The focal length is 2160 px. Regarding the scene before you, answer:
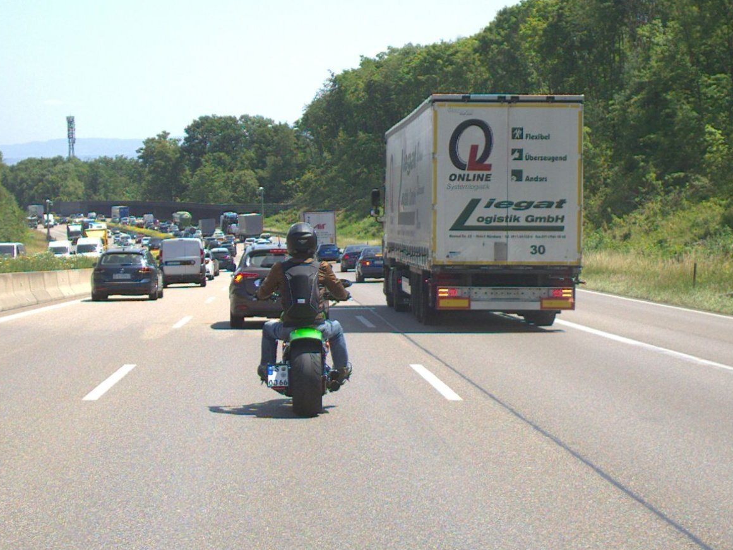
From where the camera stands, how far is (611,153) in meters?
36.0

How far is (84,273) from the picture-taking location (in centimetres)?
6392

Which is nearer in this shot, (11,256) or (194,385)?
(194,385)

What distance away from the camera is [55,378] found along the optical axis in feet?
76.0

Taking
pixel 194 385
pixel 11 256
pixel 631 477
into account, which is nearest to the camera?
pixel 631 477

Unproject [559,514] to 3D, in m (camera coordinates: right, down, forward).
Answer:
(1.06, 1.31, 11.93)

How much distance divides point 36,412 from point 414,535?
7952mm

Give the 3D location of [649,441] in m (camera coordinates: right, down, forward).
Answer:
(2.14, 1.25, 16.45)

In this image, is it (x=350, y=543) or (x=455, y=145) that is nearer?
(x=350, y=543)

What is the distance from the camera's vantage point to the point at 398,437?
16.7 metres

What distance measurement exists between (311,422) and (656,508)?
588cm

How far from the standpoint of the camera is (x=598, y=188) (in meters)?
35.9

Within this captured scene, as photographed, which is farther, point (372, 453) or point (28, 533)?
point (372, 453)

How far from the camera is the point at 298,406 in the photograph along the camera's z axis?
1766 cm

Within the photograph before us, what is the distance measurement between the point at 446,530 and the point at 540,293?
2527 centimetres

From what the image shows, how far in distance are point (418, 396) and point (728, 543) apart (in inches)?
389

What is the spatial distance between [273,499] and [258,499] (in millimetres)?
88

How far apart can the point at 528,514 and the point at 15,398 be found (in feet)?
30.1

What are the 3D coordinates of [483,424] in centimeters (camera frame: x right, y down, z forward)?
(95, 121, 1761)

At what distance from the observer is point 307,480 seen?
1352 centimetres

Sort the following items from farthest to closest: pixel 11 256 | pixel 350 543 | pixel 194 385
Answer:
pixel 11 256 > pixel 194 385 > pixel 350 543

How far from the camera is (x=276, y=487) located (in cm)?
1310

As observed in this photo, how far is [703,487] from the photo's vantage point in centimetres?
1336
